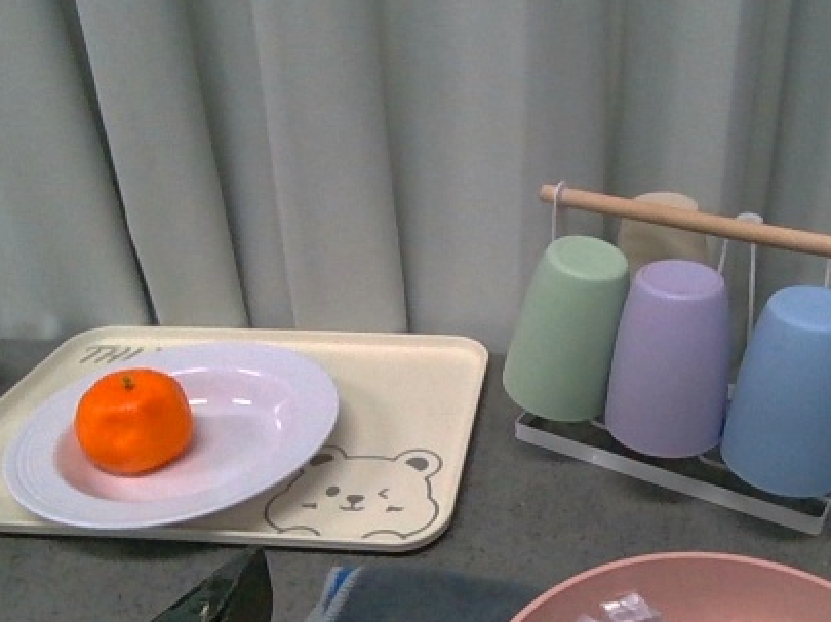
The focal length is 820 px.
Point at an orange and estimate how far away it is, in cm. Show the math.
Pixel: (136, 415)
Edge pixels: (112, 372), (153, 468)
Span in pixels = √((153 − 112)² + (468 − 372)²) = 104 px
Physical span ≈ 7.3 cm
Depth = focal length × physical span ÷ span in pixels = 820 × 7.3 ÷ 104 = 57.6 cm
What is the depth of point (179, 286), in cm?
72.3
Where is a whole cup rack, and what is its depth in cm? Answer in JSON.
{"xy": [700, 477], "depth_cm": 56.0}
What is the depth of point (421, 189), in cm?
68.2
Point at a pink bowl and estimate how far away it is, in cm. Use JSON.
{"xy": [710, 594], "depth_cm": 36.8}
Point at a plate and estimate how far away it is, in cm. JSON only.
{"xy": [263, 403], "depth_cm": 65.0}
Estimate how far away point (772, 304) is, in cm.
45.7
